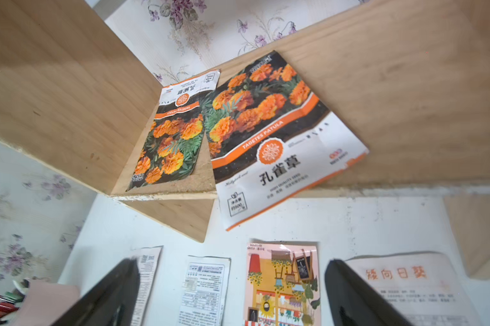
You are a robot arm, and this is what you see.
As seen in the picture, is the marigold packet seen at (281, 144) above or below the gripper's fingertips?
The marigold packet seen at (281, 144) appears above the gripper's fingertips in the picture.
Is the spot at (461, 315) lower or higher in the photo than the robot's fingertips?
In the photo, the spot at (461, 315) appears lower than the robot's fingertips.
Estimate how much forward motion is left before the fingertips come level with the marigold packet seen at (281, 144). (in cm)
Approx. 10.0 cm.
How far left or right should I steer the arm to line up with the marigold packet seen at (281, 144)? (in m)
Estimate: 0.044 m right.
